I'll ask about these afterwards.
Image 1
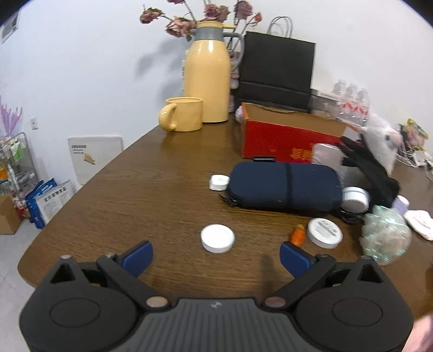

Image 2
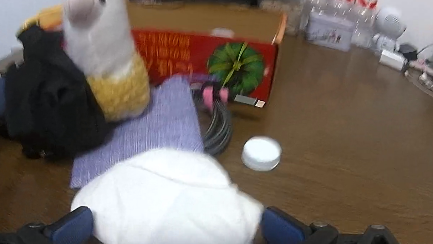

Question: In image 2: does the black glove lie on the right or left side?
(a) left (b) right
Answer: a

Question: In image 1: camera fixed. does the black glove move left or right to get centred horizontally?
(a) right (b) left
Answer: b

